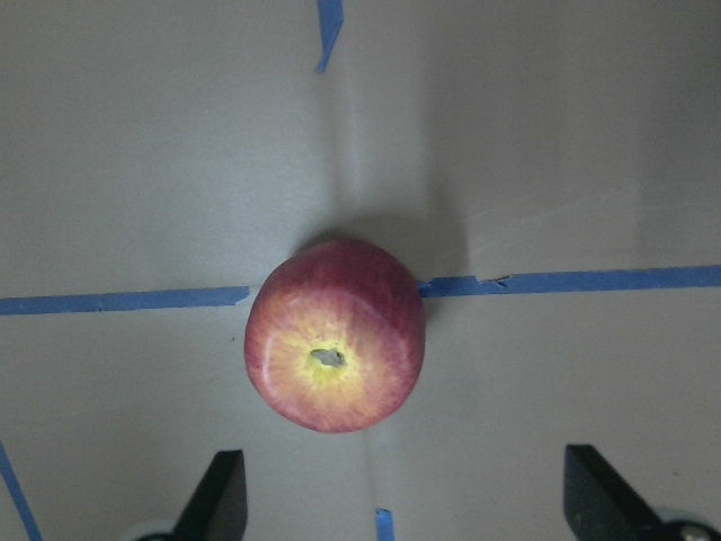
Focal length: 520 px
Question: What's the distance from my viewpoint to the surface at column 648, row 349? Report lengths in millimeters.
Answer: 236 mm.

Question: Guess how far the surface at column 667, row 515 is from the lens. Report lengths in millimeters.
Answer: 267 mm.

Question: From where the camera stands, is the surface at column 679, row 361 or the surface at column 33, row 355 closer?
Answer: The surface at column 679, row 361.

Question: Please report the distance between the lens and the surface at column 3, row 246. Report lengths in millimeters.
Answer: 260 mm.

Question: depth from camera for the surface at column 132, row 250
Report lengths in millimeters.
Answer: 252 mm.

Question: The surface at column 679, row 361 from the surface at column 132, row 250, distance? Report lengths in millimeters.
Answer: 259 mm.

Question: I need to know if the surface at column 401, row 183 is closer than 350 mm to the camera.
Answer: Yes.

